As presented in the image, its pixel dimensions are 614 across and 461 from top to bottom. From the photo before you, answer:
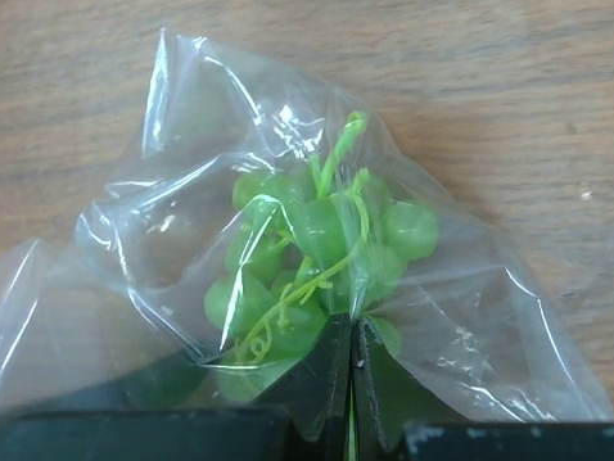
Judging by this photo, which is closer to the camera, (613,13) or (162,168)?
(613,13)

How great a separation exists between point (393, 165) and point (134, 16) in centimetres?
10.4

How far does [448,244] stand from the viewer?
0.562 feet

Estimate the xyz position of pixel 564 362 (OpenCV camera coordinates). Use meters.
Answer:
(0.094, 0.048, 0.174)

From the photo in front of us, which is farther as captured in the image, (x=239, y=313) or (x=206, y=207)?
(x=206, y=207)

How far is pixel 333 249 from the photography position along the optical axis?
0.493 feet

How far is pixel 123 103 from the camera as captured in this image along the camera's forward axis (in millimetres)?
194

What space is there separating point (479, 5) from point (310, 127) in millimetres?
66

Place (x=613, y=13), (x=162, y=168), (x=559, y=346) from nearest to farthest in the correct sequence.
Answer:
(x=613, y=13) → (x=559, y=346) → (x=162, y=168)

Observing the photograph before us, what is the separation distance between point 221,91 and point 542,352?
5.82 inches

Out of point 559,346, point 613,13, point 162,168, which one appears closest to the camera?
point 613,13

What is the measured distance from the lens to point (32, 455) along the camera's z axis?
0.108 ft

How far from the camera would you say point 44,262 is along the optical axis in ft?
0.716

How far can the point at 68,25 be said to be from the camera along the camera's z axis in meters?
0.192

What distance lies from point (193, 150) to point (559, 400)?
163mm

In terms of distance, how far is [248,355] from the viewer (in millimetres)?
164

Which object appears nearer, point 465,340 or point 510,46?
point 510,46

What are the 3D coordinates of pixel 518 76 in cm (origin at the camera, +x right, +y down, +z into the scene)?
(6.8, -4.9, 15.9)

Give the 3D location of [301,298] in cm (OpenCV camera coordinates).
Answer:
(-0.2, 2.1, 15.3)

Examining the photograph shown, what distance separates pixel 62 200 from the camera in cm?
21.0

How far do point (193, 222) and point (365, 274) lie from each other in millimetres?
78

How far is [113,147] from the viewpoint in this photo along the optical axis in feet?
0.653

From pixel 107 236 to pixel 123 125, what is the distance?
0.043 meters
